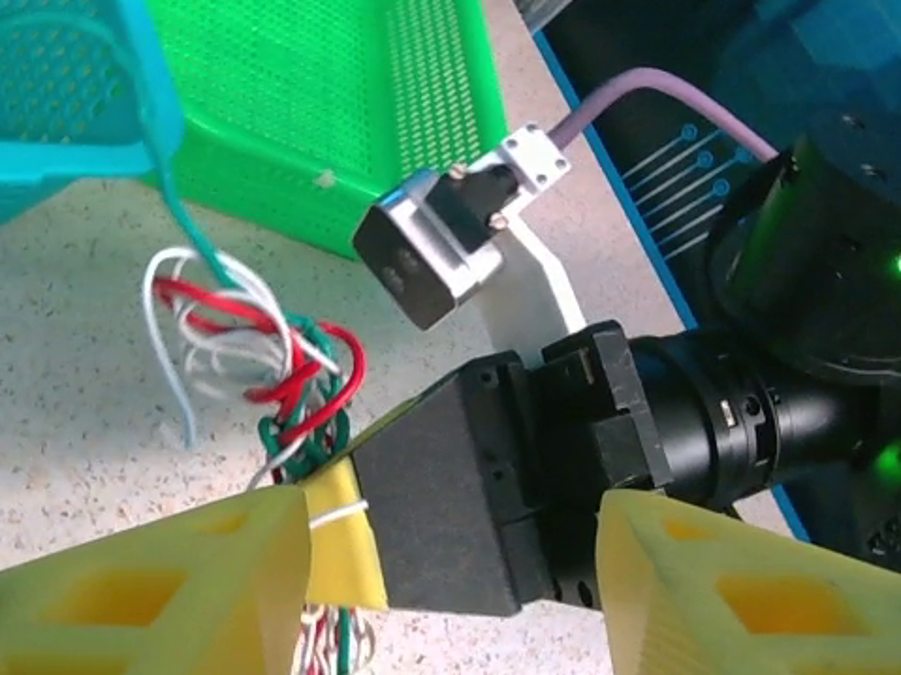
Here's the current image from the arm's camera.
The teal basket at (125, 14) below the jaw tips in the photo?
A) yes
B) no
B
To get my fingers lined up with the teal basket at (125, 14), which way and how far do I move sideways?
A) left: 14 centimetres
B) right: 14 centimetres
A
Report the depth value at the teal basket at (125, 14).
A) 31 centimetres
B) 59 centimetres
A
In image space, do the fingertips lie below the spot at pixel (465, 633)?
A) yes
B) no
B
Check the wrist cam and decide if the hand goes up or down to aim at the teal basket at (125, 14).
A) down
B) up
B
